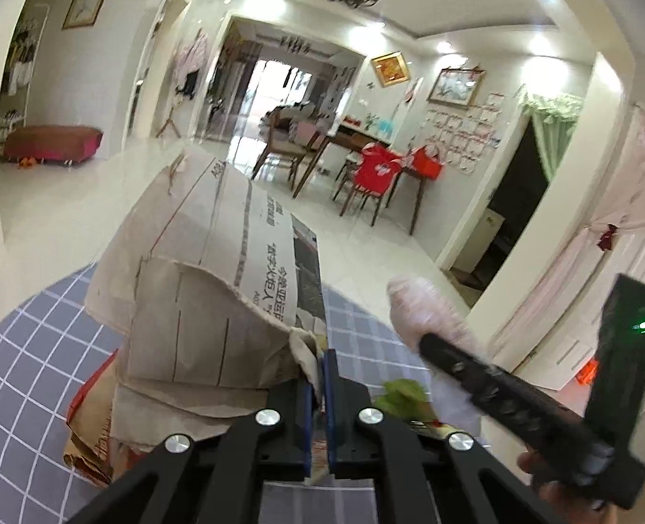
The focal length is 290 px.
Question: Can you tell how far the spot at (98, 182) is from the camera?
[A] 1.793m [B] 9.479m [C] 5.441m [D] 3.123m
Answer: A

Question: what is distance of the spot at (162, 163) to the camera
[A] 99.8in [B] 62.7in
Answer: A

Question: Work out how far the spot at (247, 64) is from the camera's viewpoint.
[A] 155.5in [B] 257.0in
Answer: A

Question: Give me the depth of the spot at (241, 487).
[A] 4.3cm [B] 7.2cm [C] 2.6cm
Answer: A

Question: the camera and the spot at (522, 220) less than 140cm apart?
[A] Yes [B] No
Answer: B

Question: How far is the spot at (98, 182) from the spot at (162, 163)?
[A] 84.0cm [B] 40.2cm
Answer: A

